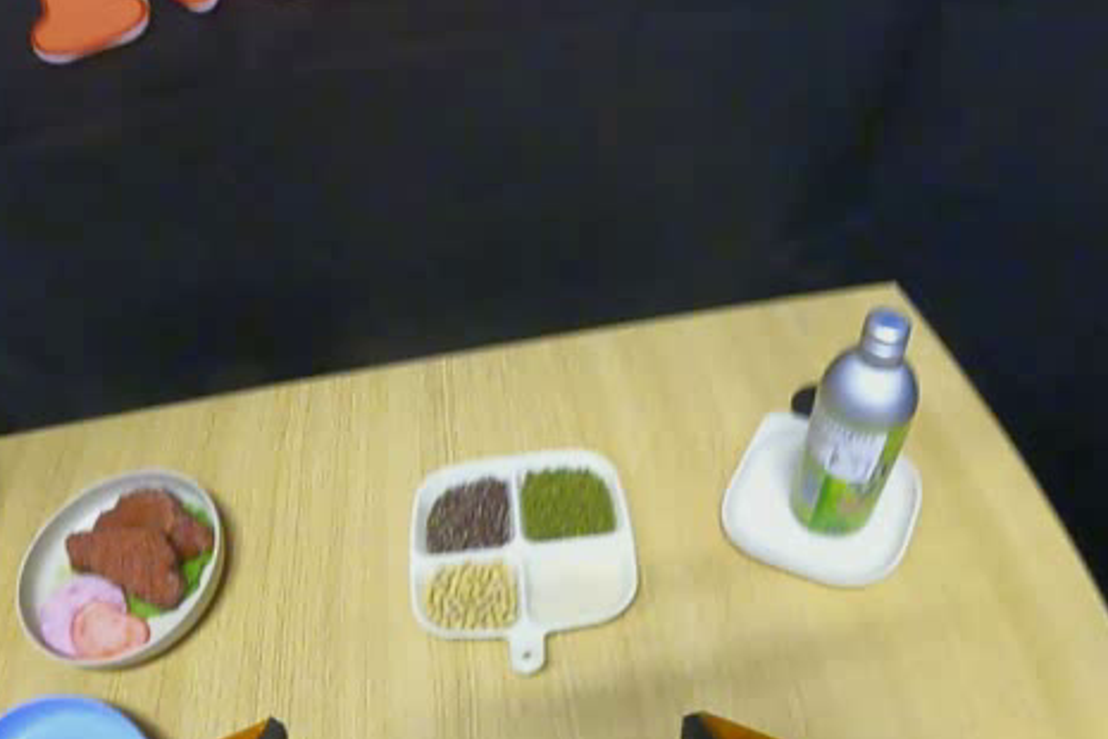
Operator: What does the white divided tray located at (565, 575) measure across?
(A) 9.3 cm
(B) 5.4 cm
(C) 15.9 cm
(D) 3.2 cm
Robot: (C)
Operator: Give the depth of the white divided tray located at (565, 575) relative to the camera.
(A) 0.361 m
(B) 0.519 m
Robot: (B)
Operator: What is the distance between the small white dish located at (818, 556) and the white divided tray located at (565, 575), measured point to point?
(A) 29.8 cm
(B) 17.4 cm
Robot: (B)
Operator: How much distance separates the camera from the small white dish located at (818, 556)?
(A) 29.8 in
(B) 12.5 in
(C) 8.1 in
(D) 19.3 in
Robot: (D)
